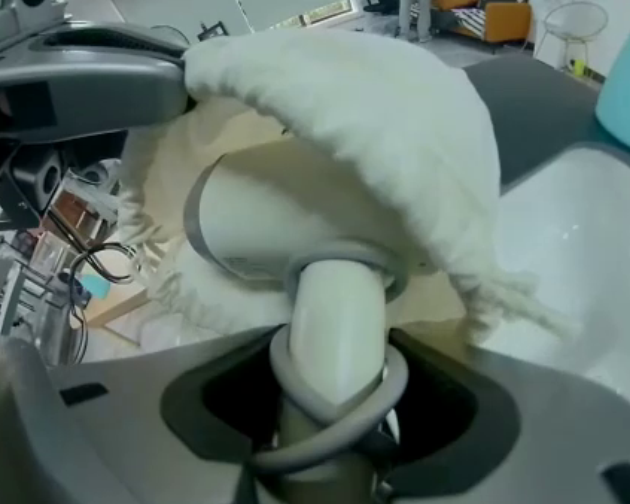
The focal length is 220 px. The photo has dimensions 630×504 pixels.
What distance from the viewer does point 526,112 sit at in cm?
14.5

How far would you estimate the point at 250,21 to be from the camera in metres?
2.496

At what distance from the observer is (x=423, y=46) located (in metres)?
1.805

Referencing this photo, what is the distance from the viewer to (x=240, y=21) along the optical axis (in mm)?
2464

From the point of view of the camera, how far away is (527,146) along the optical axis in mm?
133

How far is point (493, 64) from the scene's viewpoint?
7.53 inches

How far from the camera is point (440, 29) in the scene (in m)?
1.628

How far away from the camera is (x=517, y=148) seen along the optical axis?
5.38 inches

